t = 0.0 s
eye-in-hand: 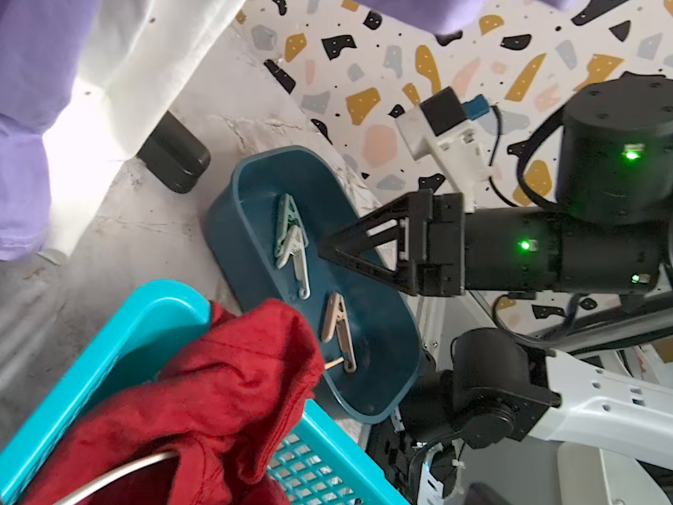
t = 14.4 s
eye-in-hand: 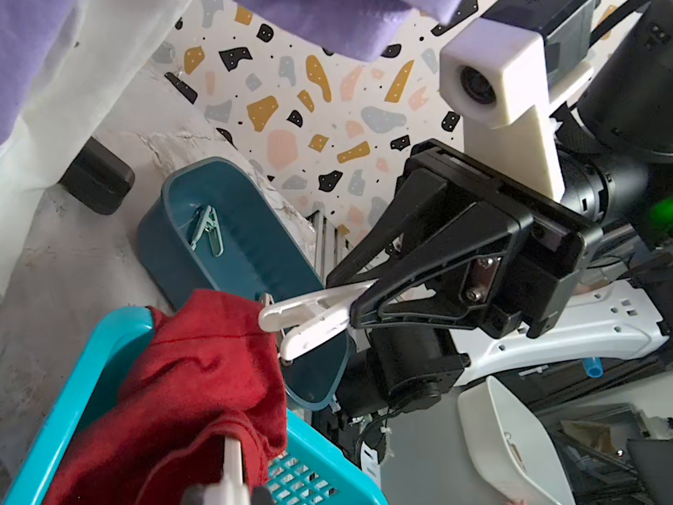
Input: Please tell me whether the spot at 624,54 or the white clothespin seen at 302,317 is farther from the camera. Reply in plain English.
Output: Of the spot at 624,54 and the white clothespin seen at 302,317, the more distant from the viewpoint is the spot at 624,54.
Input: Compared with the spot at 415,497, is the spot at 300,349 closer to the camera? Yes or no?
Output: yes
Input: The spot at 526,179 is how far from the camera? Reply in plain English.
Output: The spot at 526,179 appears at a camera distance of 23.8cm.
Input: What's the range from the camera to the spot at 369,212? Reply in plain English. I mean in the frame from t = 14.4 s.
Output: The distance from the camera to the spot at 369,212 is 79.5cm.
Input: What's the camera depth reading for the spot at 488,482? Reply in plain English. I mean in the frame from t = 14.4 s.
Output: The z-distance from the camera to the spot at 488,482 is 79.5cm.
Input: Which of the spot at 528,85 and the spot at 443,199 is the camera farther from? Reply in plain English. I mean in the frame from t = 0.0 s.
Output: Measured from the camera, the farther of the spot at 528,85 and the spot at 443,199 is the spot at 528,85.
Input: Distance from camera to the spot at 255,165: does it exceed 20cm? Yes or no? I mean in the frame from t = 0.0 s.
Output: yes
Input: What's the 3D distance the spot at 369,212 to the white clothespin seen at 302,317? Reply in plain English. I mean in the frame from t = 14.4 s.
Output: The actual distance between the spot at 369,212 and the white clothespin seen at 302,317 is close to 59.1cm.
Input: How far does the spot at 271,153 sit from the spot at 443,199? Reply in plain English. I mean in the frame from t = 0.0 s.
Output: The distance from the spot at 443,199 to the spot at 271,153 is 17.6cm.
